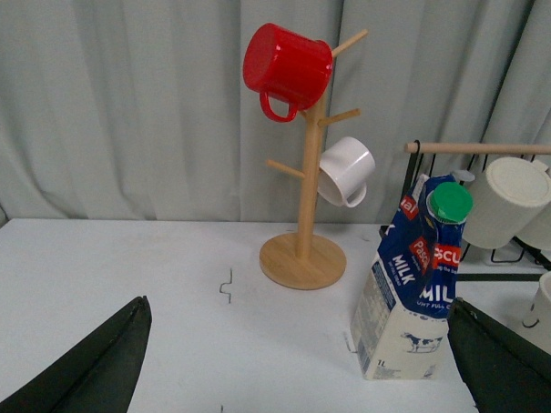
- What's the lateral misalignment of the milk near x=414, y=301 relative to the jaws? (in cm) Reply in plain English.
- Centering the tool tip on the milk near x=414, y=301 calls for a sideways translation of 11.6 centimetres to the right.
- How far would my fingertips travel in a straight line to get to the mug tree near x=304, y=259? (in cm) Reply in plain English.
- Right now, the mug tree near x=304, y=259 is 41.7 centimetres from the gripper tips.
- Advance the TCP 7 centimetres along its approach direction: would it remain short of the milk near x=414, y=301? True or false?
- true
